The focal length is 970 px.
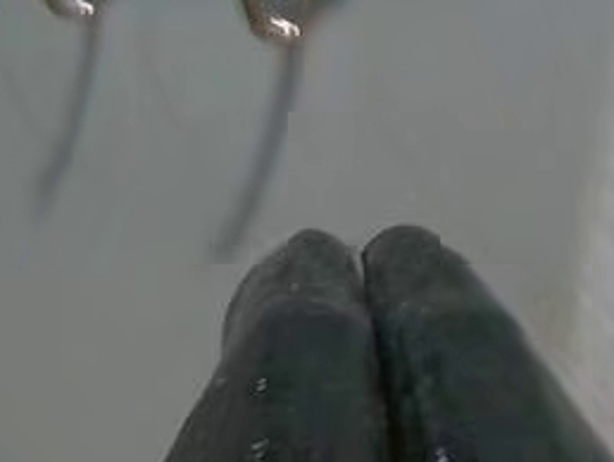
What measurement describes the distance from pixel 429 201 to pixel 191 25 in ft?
0.194

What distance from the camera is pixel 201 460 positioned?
63 millimetres

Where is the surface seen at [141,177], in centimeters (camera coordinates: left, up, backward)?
(3.2, 1.1, -18.8)

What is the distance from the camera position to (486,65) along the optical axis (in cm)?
14.1

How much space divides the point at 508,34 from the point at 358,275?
0.063m

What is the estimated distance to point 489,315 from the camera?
3.04 inches

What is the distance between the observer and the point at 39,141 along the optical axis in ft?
0.684

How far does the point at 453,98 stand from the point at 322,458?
92mm

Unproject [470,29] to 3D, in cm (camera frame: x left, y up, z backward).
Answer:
(-2.4, 3.0, -14.2)

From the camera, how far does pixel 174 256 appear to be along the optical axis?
18.4 cm

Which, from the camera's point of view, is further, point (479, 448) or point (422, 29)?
point (422, 29)

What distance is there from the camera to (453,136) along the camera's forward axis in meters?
0.145

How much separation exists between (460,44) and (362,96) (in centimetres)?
1.9

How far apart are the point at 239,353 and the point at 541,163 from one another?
7.8 centimetres

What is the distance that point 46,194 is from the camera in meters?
0.208

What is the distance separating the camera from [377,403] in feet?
0.223

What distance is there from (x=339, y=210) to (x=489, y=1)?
0.136ft

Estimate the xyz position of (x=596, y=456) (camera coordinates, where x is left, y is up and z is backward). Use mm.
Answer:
(-19, -15, -65)

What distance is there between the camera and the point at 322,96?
0.522ft
